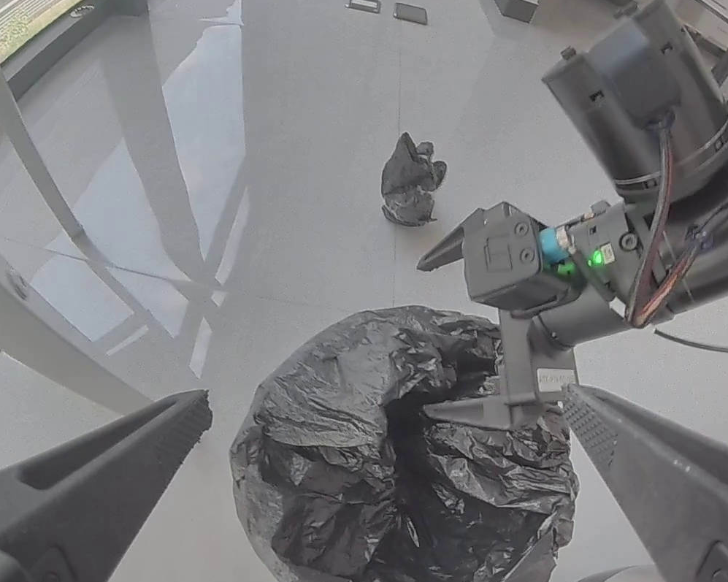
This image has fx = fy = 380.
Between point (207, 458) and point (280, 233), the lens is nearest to point (207, 458).
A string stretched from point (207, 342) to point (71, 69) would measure 0.79 m.
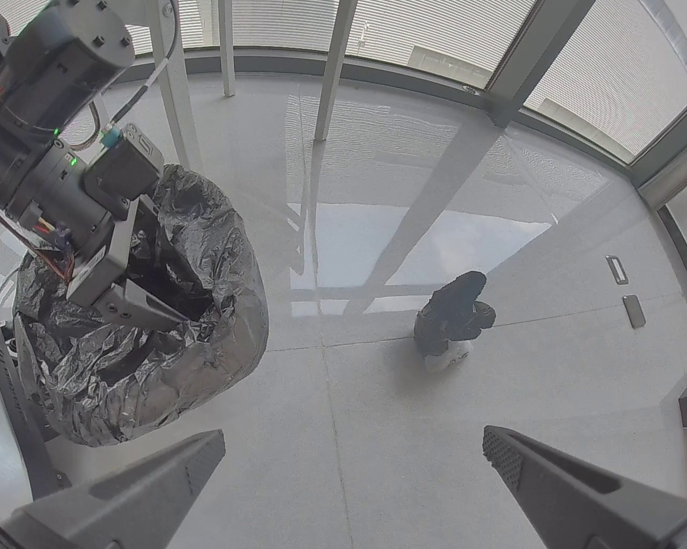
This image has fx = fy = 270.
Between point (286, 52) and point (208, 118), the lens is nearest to point (208, 118).
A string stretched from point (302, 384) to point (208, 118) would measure 0.70 m.
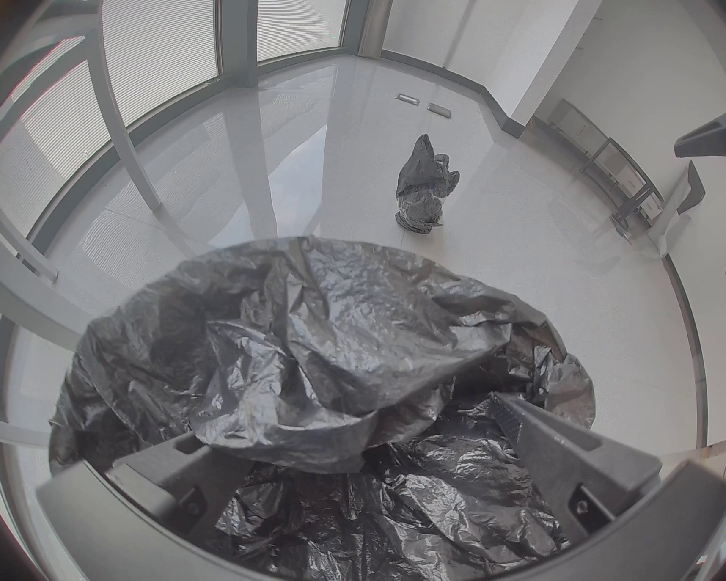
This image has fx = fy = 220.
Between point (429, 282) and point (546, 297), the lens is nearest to point (429, 282).
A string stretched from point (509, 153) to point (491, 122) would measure 0.46 m.
